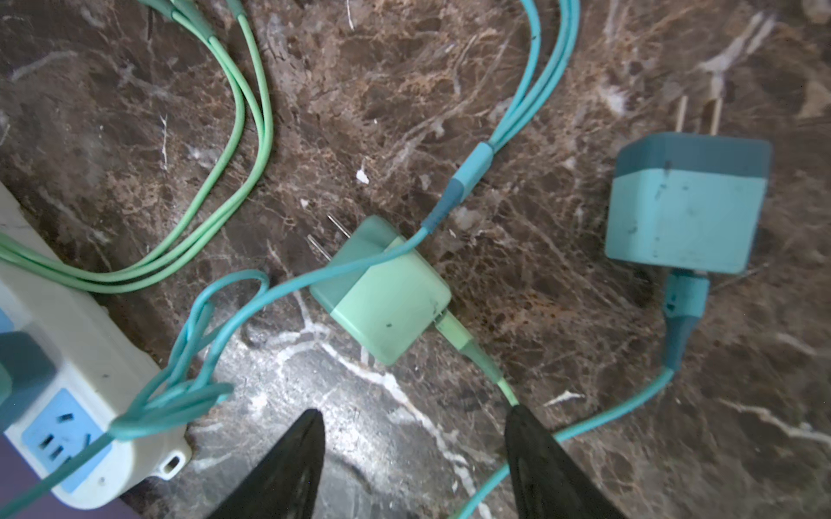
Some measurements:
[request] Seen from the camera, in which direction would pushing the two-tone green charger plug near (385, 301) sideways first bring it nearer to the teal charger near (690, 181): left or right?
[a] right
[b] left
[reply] [a]
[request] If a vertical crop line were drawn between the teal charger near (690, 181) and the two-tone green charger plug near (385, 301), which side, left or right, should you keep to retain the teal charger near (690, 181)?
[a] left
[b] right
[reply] [b]
